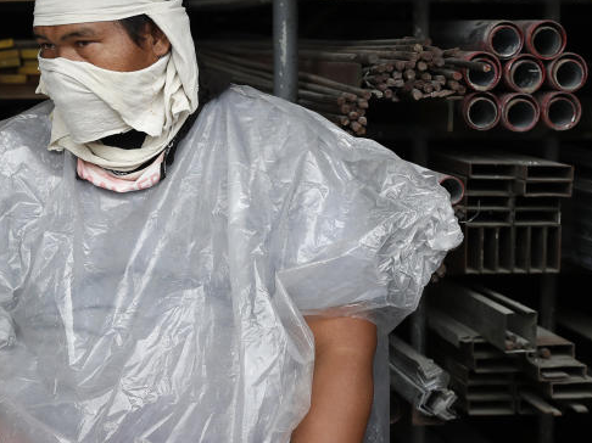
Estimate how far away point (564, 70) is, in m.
2.742
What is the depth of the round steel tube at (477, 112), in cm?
269.5
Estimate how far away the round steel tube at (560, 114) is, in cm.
273.6
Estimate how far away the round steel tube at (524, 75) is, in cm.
273.4
